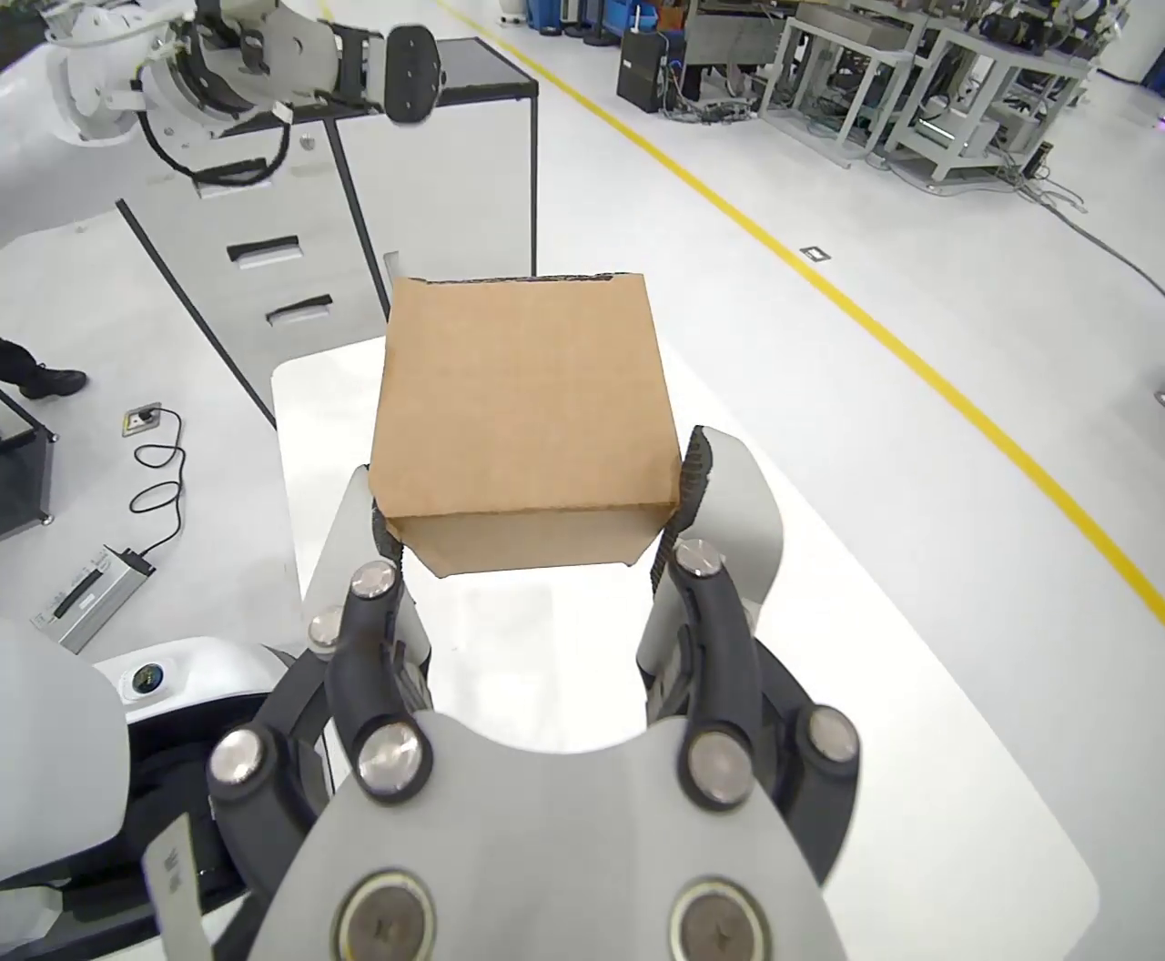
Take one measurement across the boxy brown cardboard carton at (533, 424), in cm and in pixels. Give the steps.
Actual size ≈ 8.2 cm
Edges: (376, 428), (673, 421)
Apparent size = √((673 − 376)² + (428 − 421)²) = 297 px
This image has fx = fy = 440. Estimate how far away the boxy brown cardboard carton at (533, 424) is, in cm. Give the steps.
Distance = focal length × actual size / apparent size = 440 × 8.2 / 297 = 12.1 cm
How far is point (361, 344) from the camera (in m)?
0.69
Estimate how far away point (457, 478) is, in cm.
11.4
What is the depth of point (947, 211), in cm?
254.1
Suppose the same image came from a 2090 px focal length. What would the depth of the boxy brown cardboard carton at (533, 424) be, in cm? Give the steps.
Distance = focal length × actual size / apparent size = 2090 × 8.2 / 297 = 57.7 cm
